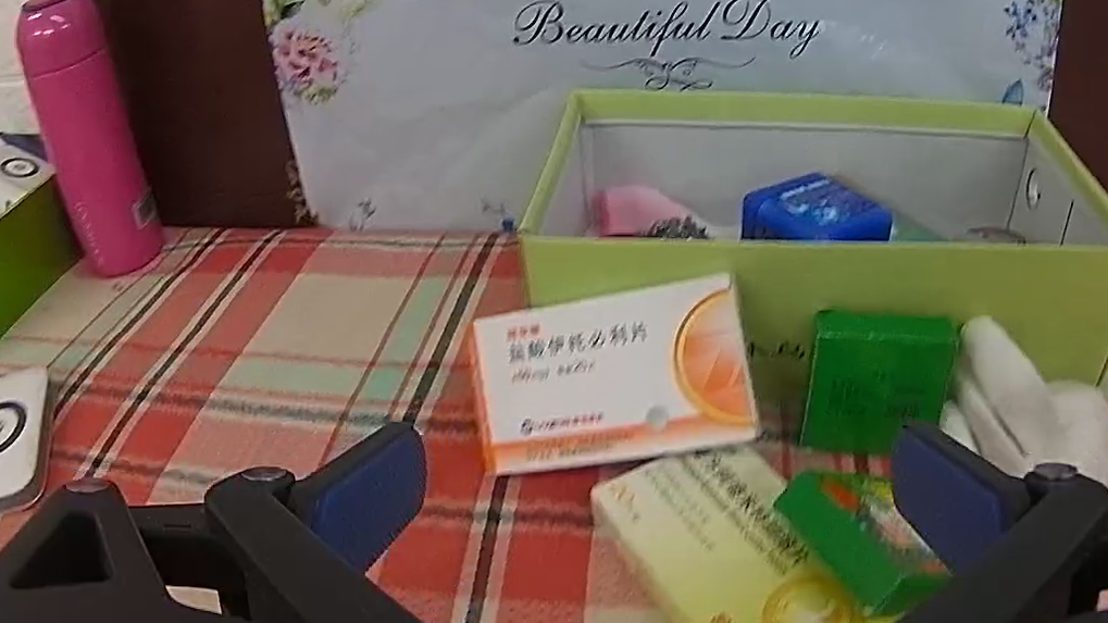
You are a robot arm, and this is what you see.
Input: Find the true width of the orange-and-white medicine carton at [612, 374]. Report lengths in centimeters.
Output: The orange-and-white medicine carton at [612, 374]: about 7 cm.
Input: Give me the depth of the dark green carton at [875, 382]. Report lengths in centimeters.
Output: Estimated at 32 cm.
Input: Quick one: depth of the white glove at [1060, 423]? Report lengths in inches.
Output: About 12 in.
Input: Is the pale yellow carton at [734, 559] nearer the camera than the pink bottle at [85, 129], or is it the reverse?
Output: The pale yellow carton, by the look of it.
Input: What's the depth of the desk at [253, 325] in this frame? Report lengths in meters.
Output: Somewhere near 0.41 m.
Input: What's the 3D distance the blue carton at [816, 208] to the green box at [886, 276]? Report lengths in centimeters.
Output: About 6 cm, straight-line.
